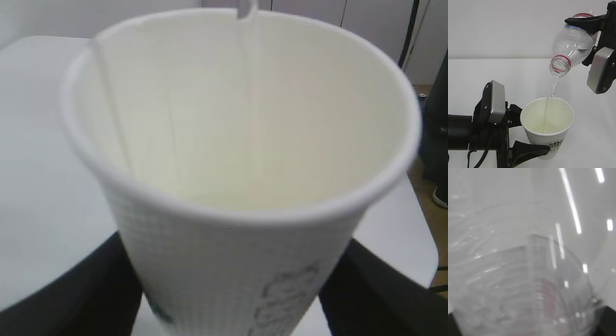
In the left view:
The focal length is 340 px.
**Is the cup @ 238,238 in excess of 10 cm from the lens?**
no

**The spot at pixel 295,105 from the cup @ 238,238, distance?**
7.2 cm

**Tell which is farther away: the spot at pixel 360,308 or the spot at pixel 61,22.**
the spot at pixel 61,22

**What's the distance from my viewpoint to the spot at pixel 262,255?**
6.1 cm

**The spot at pixel 93,256 and the spot at pixel 295,105: which one is nearer to the camera?**
the spot at pixel 93,256

**I'd like the distance from the camera to the spot at pixel 48,248.**
26.3 cm

**Please report the distance between the lens and the spot at pixel 428,65.**
190.8 cm

